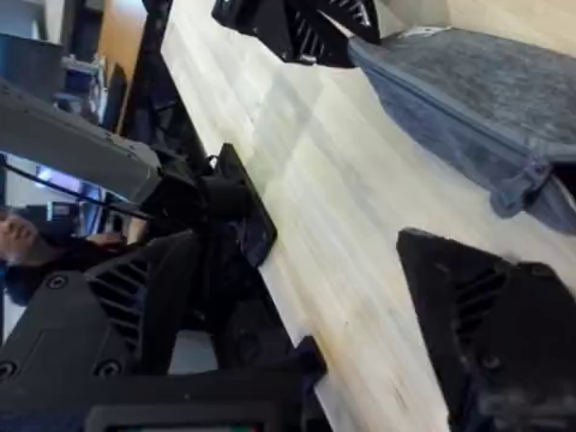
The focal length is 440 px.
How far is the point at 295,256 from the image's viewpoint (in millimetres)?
531

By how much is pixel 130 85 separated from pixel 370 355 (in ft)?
4.252

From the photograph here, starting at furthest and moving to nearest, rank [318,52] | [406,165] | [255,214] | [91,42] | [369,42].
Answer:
[91,42]
[255,214]
[406,165]
[318,52]
[369,42]

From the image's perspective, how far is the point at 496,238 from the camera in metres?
0.316

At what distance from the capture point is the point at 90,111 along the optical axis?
6.286 feet

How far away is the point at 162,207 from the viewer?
0.543 meters

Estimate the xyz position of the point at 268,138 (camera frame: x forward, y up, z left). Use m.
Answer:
(0.586, 0.104, 0.026)

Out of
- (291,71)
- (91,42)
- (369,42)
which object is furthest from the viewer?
(91,42)

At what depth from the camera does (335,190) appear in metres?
0.468

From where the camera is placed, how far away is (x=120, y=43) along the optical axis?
1.546 meters

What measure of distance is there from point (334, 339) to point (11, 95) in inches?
15.59

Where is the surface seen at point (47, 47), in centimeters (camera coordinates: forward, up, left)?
(154.7, 59.3, 84.5)

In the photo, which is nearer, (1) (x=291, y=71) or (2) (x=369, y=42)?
(2) (x=369, y=42)

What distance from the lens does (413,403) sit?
378mm

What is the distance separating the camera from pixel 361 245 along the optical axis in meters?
0.433

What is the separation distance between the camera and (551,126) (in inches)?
8.42

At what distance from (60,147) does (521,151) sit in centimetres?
41.5

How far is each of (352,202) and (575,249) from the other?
0.212m

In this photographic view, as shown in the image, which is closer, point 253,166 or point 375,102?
point 375,102

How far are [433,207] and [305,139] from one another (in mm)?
202

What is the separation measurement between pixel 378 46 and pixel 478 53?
7.5cm

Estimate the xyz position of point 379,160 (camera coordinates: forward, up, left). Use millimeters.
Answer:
(413, 53, -87)

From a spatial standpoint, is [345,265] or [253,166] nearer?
[345,265]
